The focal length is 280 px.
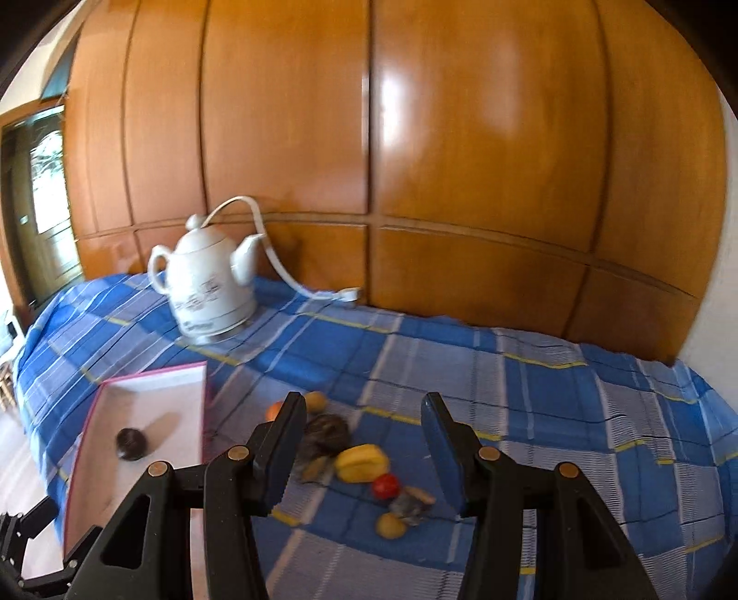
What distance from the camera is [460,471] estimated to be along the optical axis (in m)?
0.069

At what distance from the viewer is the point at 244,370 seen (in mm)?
356

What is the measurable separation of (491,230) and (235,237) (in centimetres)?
49.6

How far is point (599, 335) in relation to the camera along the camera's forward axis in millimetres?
407

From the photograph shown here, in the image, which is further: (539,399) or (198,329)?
(198,329)

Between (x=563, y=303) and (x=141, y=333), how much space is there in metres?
0.768

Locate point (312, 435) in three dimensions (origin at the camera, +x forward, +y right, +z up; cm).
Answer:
(26.3, -5.0, -11.1)

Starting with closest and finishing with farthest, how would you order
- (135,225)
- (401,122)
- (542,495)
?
(542,495)
(401,122)
(135,225)

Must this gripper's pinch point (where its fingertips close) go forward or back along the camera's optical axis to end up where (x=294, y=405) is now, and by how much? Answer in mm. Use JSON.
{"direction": "back", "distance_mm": 24}

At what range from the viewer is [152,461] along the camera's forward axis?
22.1 centimetres

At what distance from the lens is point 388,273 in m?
0.492

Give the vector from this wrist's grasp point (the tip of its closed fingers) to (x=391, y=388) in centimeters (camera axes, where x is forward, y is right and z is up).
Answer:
(21.7, 3.5, -4.5)

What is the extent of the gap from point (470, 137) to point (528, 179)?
0.352ft

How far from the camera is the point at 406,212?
1.385 feet

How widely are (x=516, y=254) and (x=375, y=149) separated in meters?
0.279

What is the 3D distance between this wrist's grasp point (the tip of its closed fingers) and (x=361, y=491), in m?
0.160

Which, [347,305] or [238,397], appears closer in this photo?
[238,397]

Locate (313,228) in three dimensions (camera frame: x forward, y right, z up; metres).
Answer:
(0.486, -0.090, 0.169)

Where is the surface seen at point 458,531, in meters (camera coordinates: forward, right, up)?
(0.192, 0.085, -0.187)

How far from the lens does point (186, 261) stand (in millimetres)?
361

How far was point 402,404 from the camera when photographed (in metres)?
0.324

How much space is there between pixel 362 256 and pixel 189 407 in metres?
0.364

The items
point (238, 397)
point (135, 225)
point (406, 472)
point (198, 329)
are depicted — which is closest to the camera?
point (406, 472)

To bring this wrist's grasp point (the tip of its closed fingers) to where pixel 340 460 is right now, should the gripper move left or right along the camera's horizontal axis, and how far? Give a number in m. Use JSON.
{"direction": "left", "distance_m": 0.022}

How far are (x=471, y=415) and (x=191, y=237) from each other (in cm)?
46.9

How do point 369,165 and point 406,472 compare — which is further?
point 369,165

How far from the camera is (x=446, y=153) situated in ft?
1.160
